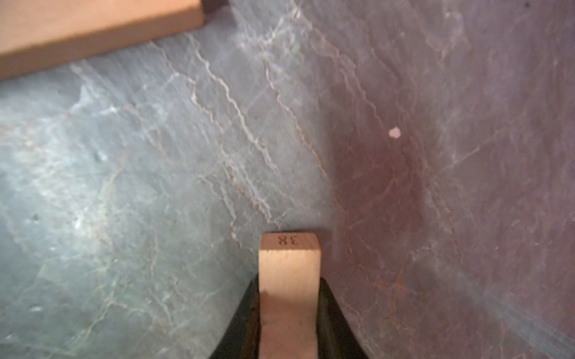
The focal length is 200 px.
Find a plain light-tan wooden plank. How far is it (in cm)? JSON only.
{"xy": [290, 252], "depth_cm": 8.0}
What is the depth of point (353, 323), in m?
0.129
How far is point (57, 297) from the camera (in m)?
0.073
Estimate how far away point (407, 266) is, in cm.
13.3
